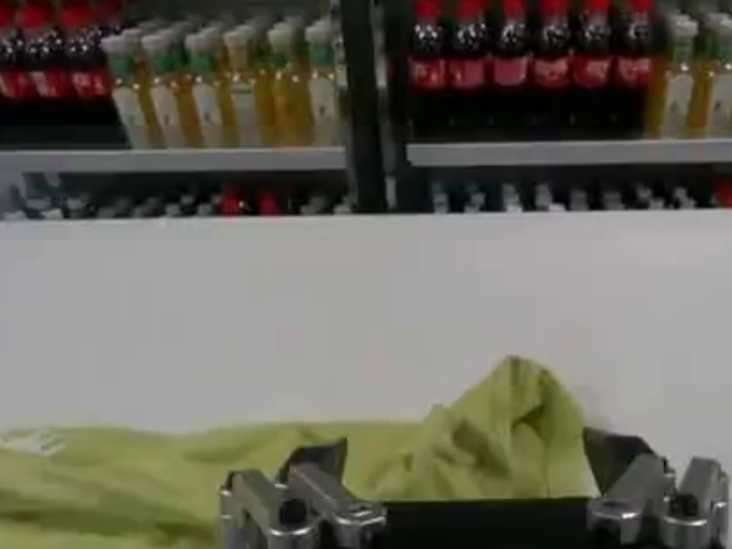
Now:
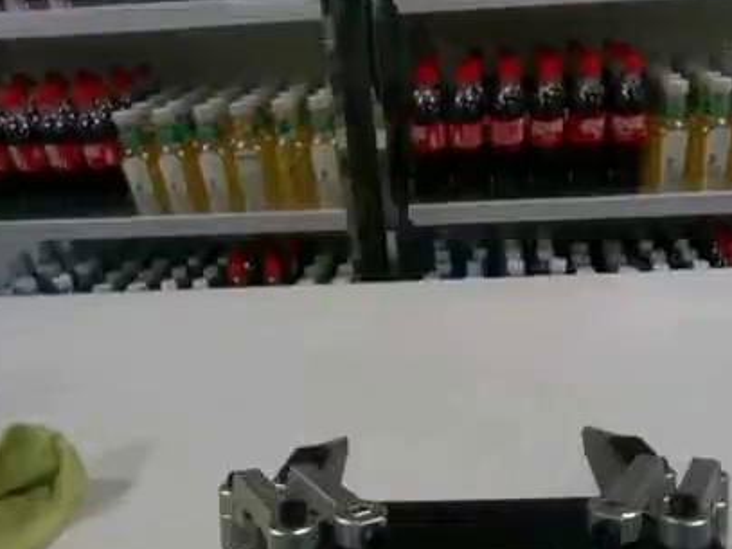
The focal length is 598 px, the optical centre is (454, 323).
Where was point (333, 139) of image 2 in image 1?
[331, 74]
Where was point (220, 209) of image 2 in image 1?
[214, 144]
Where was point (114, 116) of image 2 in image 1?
[103, 42]
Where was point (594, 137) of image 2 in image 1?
[599, 79]
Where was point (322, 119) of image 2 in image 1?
[320, 53]
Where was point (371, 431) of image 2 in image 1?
[375, 354]
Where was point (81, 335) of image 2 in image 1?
[80, 260]
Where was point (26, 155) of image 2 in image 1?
[11, 81]
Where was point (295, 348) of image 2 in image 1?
[297, 276]
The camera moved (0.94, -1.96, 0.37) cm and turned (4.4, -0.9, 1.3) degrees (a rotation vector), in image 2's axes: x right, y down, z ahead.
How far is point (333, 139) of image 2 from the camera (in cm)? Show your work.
Same point in image 1: (331, 74)
Lens distortion: small
Without the rotation = (331, 74) rotated by (-4.4, 0.9, -1.3) degrees = (339, 130)
Shift in y = 130 - 139 = -9 px, too small to triangulate
Estimated depth ~ 108.6 cm
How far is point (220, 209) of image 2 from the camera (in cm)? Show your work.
Same point in image 1: (214, 144)
Lens distortion: small
Without the rotation = (214, 144) rotated by (-4.4, 0.9, -1.3) degrees = (226, 199)
Shift in y = 199 - 209 = -10 px
Pixels from centre = 199 - 323 = -124 px
Depth = (focal length * move down - pixels from centre * move ahead) / shift = (598 * (-1.96) - (-124) * 0.37) / (-10) = (-1172.08 - (-45.88)) / (-10) = -1126.2 / (-10) = 112.6 cm
